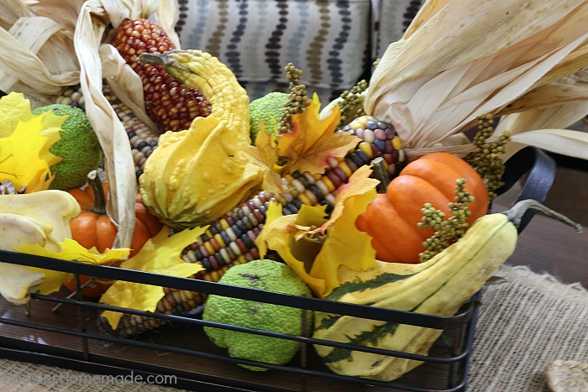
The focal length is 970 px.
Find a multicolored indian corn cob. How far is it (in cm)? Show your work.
Location: (252, 221)
Opposite edges: (111, 334), (393, 130)
Size in the image = √((393 - 111)² + (334 - 130)²) = 348 px
Physical size ≈ 22.9 cm
Distance = focal length × physical size / size in the image = 970 × 22.9 / 348 = 63.8 cm
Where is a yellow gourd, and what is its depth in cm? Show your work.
Location: (201, 148)
Opposite edges: (191, 227), (211, 55)
Size in the image = √((211 - 191)² + (227 - 55)²) = 173 px
Physical size ≈ 11.5 cm
Distance = focal length × physical size / size in the image = 970 × 11.5 / 173 = 64.5 cm
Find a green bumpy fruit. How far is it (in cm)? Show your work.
Location: (258, 314)
Opposite edges: (244, 367), (272, 260)
Size in the image = √((272 - 244)² + (367 - 260)²) = 111 px
Physical size ≈ 6.7 cm
Distance = focal length × physical size / size in the image = 970 × 6.7 / 111 = 58.5 cm
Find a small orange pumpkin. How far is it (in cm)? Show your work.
Location: (412, 198)
Opposite edges: (372, 242), (468, 164)
Size in the image = √((468 - 372)² + (242 - 164)²) = 124 px
Physical size ≈ 7.6 cm
Distance = focal length × physical size / size in the image = 970 × 7.6 / 124 = 59.5 cm
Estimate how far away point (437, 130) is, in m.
0.663
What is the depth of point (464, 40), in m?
0.638
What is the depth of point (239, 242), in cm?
63.2
